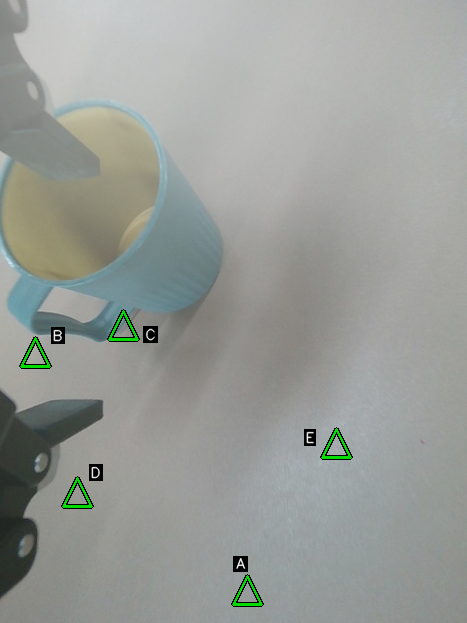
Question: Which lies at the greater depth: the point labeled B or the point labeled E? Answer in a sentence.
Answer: Of the point labeled B and the point labeled E, the more remote from the camera is the point labeled B.

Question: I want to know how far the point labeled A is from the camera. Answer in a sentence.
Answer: Looking through the camera, the point labeled A is about 20.7 cm away.

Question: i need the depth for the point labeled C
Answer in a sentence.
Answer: From the viewpoint of this photo, the point labeled C is 24.1 cm away.

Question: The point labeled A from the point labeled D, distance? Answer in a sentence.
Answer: The vector from the point labeled A to the point labeled D has a length of 11.9 cm.

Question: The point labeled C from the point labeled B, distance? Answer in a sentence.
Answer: Measured point to point, the point labeled C and the point labeled B are 7.4 cm apart.

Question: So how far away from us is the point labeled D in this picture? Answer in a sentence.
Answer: The z-distance from the camera to the point labeled D is 23.9 cm.

